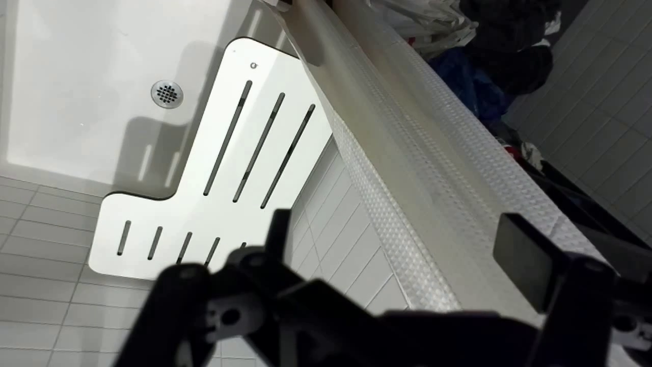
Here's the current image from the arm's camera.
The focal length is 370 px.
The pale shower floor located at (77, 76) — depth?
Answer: ~1.29 m
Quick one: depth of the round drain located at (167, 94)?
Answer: ~1.40 m
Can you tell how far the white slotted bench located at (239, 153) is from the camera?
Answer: ~1.05 m
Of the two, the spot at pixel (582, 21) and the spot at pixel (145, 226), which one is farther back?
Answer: The spot at pixel (582, 21)
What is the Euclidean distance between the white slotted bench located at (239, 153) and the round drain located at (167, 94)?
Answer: ~0.55 m
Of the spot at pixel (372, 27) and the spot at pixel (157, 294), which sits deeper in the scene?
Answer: The spot at pixel (372, 27)
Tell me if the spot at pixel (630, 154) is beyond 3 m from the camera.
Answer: No
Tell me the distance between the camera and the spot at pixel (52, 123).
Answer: ~1.36 m
